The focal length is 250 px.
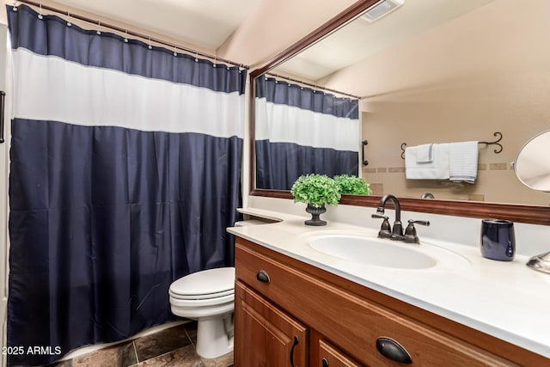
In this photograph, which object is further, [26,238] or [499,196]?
[26,238]

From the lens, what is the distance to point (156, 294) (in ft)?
5.66

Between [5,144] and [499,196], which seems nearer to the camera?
[499,196]

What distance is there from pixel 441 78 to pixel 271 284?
3.45 feet

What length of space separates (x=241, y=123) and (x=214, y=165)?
1.36ft

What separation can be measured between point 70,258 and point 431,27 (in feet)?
7.16

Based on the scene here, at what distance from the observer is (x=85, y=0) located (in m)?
1.86

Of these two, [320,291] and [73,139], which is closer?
[320,291]

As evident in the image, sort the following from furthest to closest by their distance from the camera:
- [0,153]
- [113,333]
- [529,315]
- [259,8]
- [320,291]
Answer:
1. [259,8]
2. [113,333]
3. [0,153]
4. [320,291]
5. [529,315]

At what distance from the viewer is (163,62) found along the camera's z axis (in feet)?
5.67

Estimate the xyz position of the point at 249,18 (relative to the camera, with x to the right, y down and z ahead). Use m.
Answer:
(-0.21, -1.37, 2.07)

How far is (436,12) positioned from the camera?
1008 millimetres

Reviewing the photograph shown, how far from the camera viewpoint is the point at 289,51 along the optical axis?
1697 mm

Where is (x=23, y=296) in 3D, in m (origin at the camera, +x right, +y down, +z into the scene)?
(-1.37, 0.61, 1.35)

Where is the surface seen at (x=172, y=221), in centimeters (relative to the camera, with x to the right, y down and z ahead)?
(-72, 27, 176)

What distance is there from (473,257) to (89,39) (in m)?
2.19

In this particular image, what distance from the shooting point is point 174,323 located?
1820mm

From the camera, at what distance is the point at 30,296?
1368 millimetres

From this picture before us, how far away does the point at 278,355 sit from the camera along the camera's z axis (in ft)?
2.86

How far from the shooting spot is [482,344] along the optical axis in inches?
17.3

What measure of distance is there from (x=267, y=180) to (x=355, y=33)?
1.12 metres

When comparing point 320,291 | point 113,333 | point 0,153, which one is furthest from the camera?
point 113,333

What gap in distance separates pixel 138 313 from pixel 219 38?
7.86 feet
